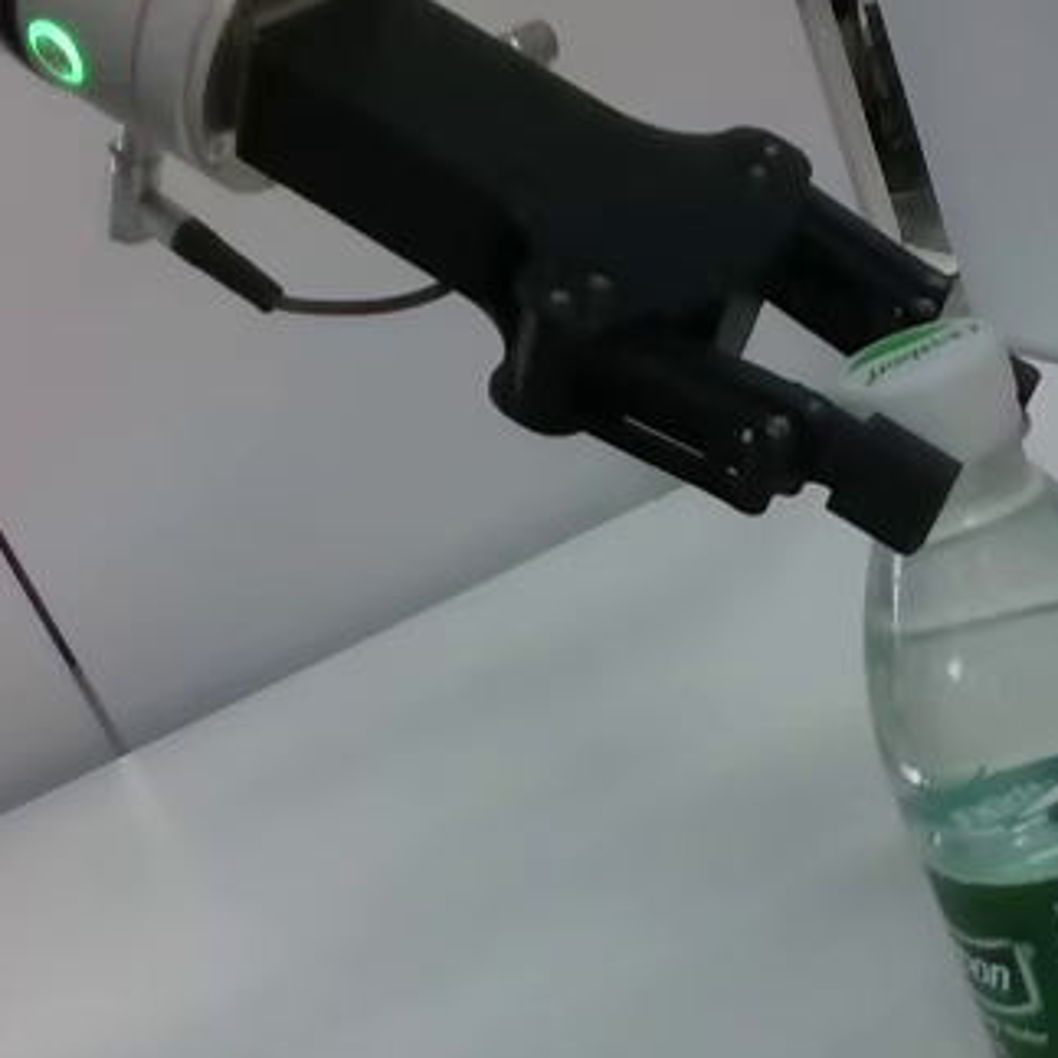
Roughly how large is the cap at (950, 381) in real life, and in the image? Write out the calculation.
Actual size ≈ 3.0 cm
Endpoints: (873, 346), (1021, 415)
Size in pixels = √((1021 - 873)² + (415 - 346)²) = 163 px
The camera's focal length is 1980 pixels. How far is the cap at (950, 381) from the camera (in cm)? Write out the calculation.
Distance = focal length × actual size / size in pixels = 1980 × 3.0 / 163 = 36.4 cm
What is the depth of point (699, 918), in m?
0.578
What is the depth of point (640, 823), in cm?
64.1
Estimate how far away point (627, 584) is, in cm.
82.9
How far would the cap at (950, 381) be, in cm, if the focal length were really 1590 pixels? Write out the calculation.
Distance = focal length × actual size / size in pixels = 1590 × 3.0 / 163 = 29.3 cm
